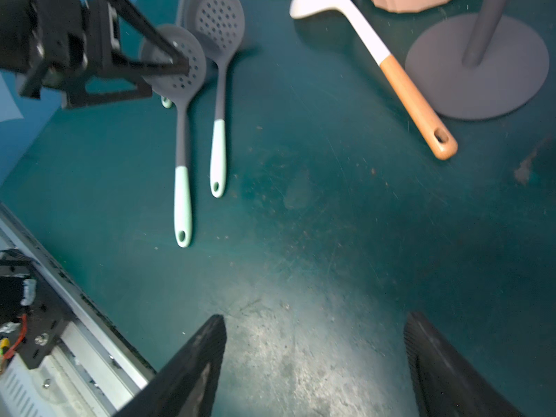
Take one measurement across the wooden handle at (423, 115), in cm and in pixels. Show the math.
Physical size: about 12.5 cm
Opposite edges: (384, 59), (451, 156)
Size in the image = sqrt((451 - 384)^2 + (156 - 59)^2) = 118 px
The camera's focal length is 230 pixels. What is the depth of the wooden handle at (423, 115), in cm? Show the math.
Distance = focal length * physical size / size in the image = 230 * 12.5 / 118 = 24.4 cm
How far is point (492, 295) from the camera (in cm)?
20.1
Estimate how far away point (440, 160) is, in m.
0.248
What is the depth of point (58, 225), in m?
0.379
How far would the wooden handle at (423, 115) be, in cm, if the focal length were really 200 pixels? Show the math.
Distance = focal length * physical size / size in the image = 200 * 12.5 / 118 = 21.2 cm
